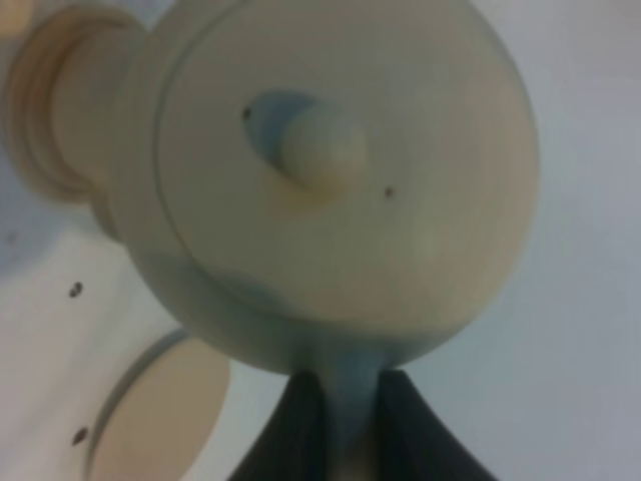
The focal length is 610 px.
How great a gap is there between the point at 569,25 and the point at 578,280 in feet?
0.596

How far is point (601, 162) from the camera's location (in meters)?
0.434

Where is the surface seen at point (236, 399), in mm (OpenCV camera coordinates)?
(-64, 117, 454)

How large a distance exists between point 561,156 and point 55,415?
365 millimetres

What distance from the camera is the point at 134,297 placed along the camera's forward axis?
0.297 m

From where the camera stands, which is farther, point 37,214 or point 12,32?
point 37,214

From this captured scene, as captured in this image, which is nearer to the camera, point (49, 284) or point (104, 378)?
point (49, 284)

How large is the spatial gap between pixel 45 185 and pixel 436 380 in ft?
1.286

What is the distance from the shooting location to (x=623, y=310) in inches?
17.62

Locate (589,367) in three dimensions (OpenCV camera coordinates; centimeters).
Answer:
(20.3, 9.5, 46.8)

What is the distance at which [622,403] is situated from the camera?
0.464 meters

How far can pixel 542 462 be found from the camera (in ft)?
1.647

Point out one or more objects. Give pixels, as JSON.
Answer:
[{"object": "brown teapot", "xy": [331, 180]}]

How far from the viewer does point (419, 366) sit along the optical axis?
1.750 ft

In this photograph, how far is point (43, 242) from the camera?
0.769 feet

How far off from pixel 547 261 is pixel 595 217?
4.7 cm

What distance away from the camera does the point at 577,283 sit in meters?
0.458

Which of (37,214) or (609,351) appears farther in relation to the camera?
(609,351)
